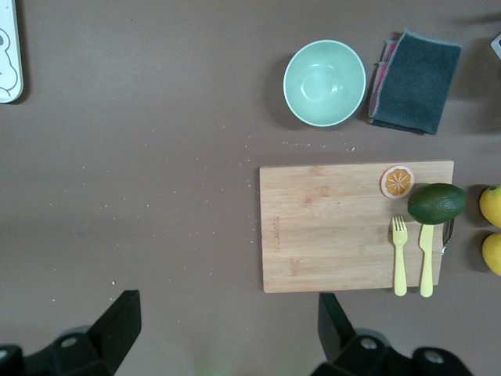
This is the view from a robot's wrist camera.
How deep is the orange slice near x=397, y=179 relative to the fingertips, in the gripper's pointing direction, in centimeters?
34.9 cm ahead.
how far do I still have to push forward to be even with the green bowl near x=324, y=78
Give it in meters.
The green bowl near x=324, y=78: 0.335 m.
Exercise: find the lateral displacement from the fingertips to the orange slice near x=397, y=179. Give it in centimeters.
25.8 cm to the right to line up with the orange slice near x=397, y=179.
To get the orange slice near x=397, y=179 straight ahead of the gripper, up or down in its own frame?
For pointing at the orange slice near x=397, y=179, the required vertical shift in gripper coordinates is up.
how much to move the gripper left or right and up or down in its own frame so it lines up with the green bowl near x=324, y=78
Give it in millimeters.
The sideways and vertical offset from the gripper's axis to the green bowl near x=324, y=78 is 127 mm to the right and 196 mm up.
